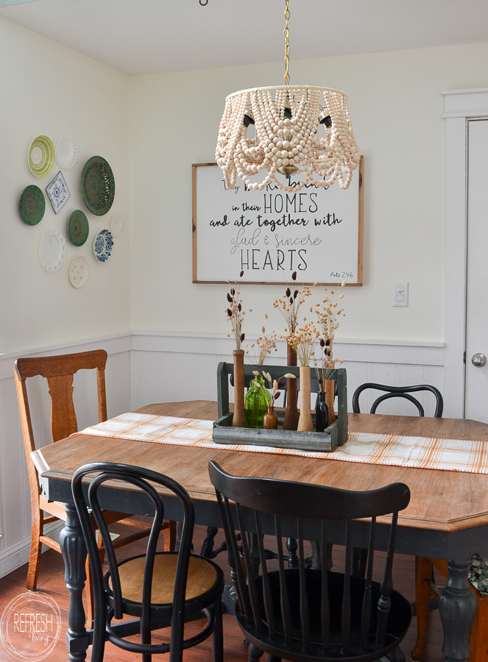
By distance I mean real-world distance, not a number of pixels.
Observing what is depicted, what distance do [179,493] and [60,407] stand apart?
1333 mm

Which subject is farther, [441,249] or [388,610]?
[441,249]

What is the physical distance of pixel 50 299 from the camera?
3146 mm

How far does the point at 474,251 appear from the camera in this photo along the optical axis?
10.5 ft

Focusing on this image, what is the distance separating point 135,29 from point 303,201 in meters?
1.19

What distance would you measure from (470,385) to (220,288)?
1.45 m

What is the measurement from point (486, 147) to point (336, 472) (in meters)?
2.04

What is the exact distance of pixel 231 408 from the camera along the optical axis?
8.91ft

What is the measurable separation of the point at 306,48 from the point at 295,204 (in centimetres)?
78

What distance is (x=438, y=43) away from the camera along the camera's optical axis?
3113 millimetres

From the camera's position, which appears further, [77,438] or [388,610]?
[77,438]

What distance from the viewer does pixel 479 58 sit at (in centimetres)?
310

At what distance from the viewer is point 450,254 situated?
3201mm

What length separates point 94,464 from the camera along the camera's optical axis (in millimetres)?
1632

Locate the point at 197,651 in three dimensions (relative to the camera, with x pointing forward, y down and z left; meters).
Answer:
(2.35, 1.18, 0.17)

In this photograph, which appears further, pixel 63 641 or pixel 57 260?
pixel 57 260

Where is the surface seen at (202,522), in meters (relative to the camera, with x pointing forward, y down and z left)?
(1.80, 0.54, 0.12)

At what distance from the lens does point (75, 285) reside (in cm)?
332

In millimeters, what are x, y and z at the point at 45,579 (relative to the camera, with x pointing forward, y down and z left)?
(2826, 1104, 880)

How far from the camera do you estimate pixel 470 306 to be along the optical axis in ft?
10.5

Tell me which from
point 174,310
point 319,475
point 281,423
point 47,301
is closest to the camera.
point 319,475

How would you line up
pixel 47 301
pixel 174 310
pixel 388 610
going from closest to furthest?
pixel 388 610, pixel 47 301, pixel 174 310

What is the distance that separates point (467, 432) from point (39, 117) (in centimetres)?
236
